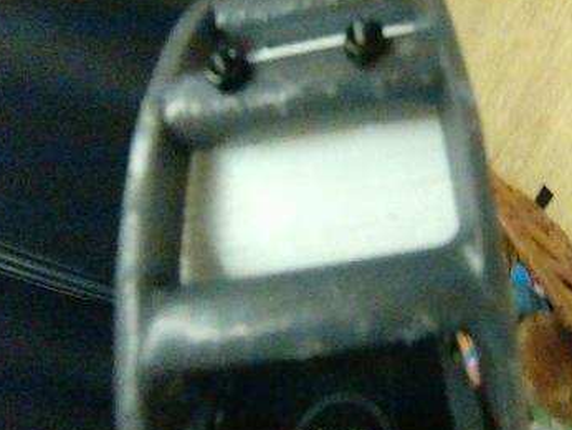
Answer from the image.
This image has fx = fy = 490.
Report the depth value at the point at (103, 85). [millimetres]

630

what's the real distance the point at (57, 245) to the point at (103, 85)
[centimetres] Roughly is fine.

23

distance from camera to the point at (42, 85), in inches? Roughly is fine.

24

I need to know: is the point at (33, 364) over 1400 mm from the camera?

Nope.

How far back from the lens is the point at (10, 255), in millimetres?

684

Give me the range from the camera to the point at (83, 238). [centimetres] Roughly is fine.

70

